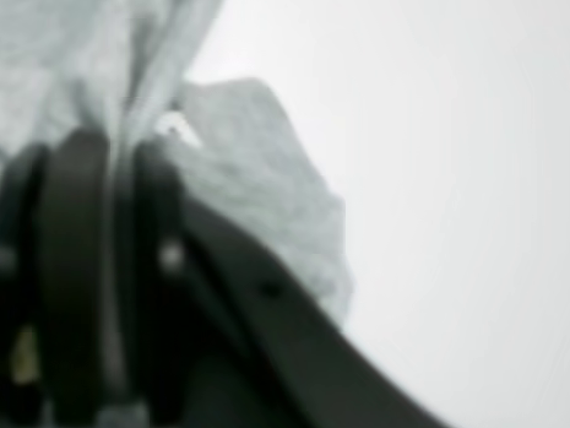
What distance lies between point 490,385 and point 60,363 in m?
0.186

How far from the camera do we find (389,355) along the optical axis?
23.5cm

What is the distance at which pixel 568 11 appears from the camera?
0.237 meters

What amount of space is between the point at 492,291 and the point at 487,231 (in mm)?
20

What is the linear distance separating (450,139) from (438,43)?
3.0 cm

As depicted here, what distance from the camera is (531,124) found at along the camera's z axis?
239 mm

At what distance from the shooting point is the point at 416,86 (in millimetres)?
226

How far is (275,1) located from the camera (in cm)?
20.9

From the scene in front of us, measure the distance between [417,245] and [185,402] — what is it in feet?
0.479

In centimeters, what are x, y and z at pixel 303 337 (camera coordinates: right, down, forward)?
(0.2, 1.4, 7.8)

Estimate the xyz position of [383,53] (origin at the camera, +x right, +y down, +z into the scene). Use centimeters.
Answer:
(2.8, -4.9, 22.1)

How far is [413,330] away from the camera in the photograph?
9.31 inches

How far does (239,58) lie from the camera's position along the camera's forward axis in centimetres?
20.8

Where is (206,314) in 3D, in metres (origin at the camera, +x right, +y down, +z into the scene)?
(-0.010, 0.013, 0.086)

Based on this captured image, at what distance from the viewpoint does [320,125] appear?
0.218 metres

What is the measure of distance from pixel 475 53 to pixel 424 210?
51 millimetres

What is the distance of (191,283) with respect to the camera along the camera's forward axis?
90 millimetres
